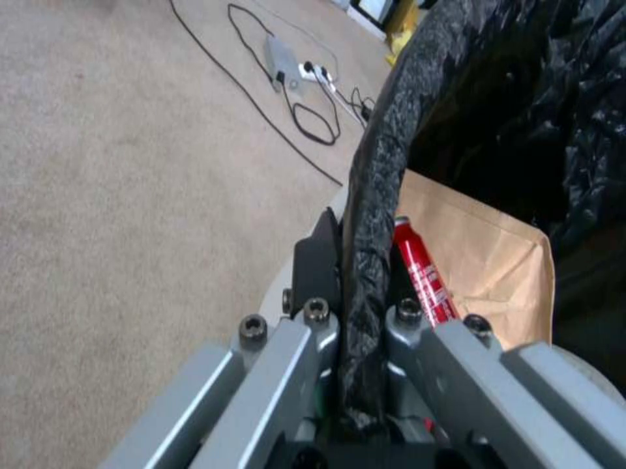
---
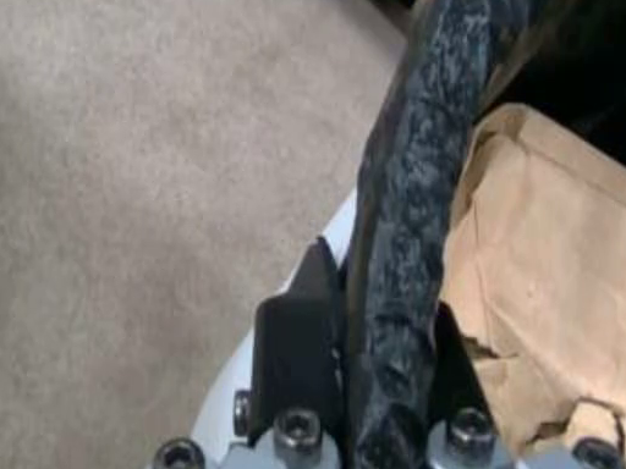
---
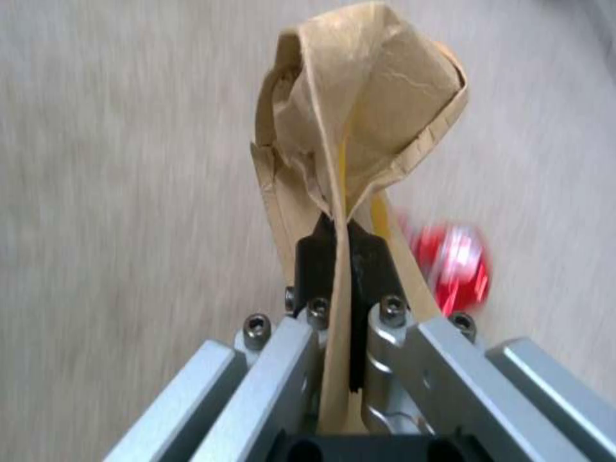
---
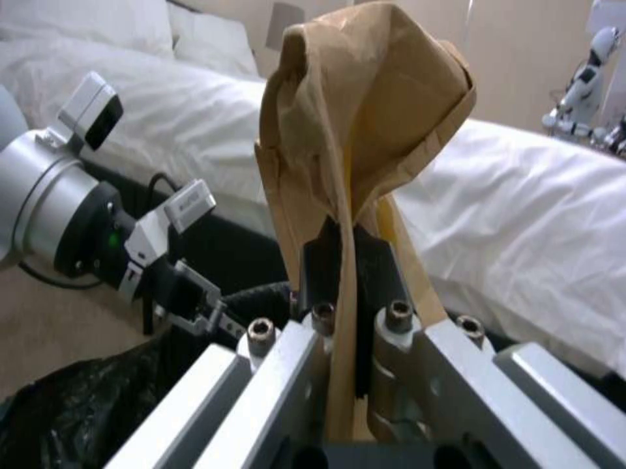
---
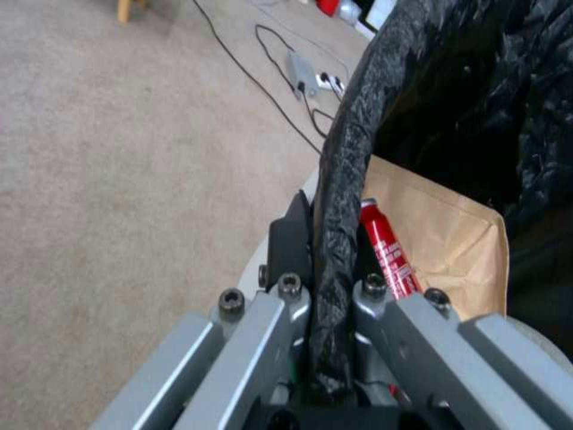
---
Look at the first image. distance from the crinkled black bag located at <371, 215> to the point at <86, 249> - 58.9 centimetres
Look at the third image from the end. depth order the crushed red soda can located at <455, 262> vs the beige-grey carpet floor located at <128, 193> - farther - The crushed red soda can
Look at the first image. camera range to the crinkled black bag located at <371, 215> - 9.6 centimetres
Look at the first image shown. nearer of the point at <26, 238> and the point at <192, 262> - The point at <26, 238>
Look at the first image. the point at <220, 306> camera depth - 60.7 centimetres
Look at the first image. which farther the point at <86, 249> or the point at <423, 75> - The point at <86, 249>
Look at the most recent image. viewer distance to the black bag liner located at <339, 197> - 9.7 centimetres
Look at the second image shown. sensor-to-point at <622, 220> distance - 17.4 centimetres
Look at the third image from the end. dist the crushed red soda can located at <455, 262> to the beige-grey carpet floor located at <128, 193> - 25.5 centimetres
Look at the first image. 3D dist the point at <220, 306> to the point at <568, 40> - 57.2 centimetres
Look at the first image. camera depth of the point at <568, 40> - 14.9 centimetres
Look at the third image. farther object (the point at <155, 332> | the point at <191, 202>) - The point at <191, 202>
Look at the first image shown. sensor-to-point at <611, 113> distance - 16.1 centimetres
